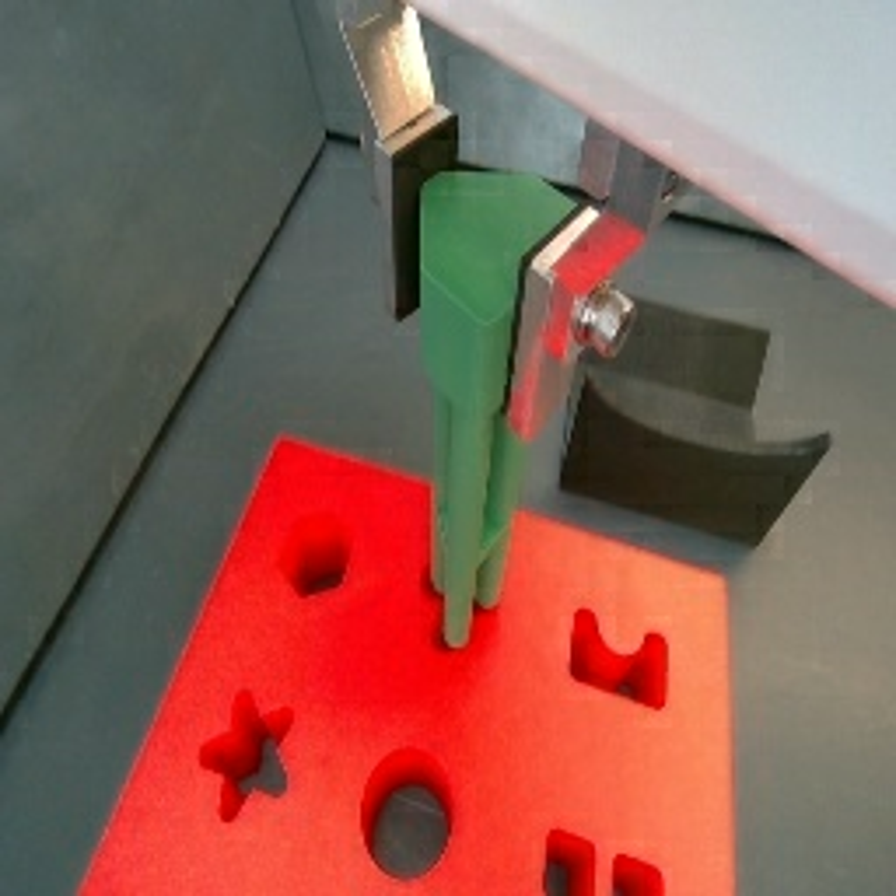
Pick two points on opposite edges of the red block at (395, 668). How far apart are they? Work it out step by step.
True size ≈ 23.4 cm
Opposite edges: (180, 668), (726, 668)
Apparent size = 726 − 180 = 546 px
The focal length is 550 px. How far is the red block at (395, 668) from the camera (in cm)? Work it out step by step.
Depth = focal length × true size ÷ apparent size = 550 × 23.4 ÷ 546 = 23.6 cm
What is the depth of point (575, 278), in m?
0.105
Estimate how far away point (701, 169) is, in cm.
7.0
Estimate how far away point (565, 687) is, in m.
0.230
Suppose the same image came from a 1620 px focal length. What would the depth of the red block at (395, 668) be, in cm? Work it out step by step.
Depth = focal length × true size ÷ apparent size = 1620 × 23.4 ÷ 546 = 69.4 cm
